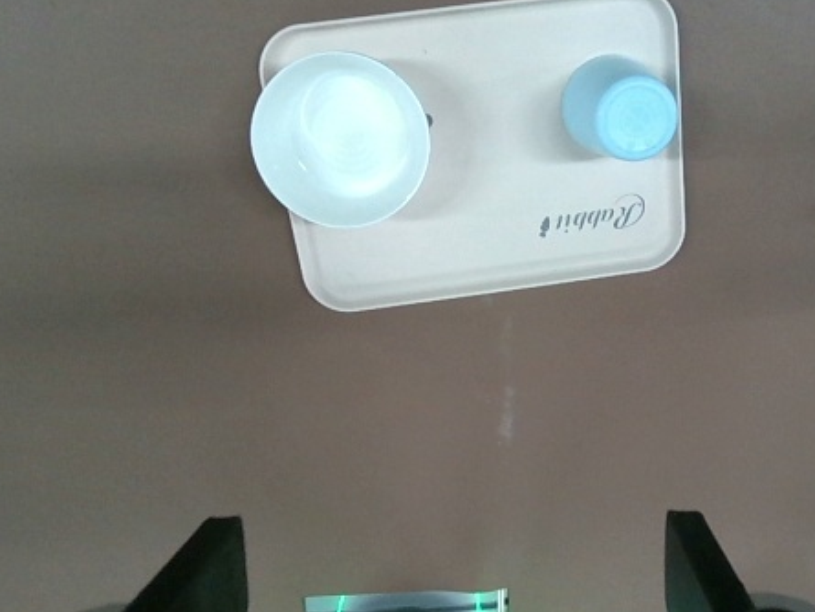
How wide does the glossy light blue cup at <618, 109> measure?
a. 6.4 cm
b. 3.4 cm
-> a. 6.4 cm
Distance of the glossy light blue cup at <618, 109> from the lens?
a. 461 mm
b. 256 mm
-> a. 461 mm
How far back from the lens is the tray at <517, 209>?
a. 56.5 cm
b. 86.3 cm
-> a. 56.5 cm
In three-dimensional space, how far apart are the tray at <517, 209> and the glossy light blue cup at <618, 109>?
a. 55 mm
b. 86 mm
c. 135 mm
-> c. 135 mm
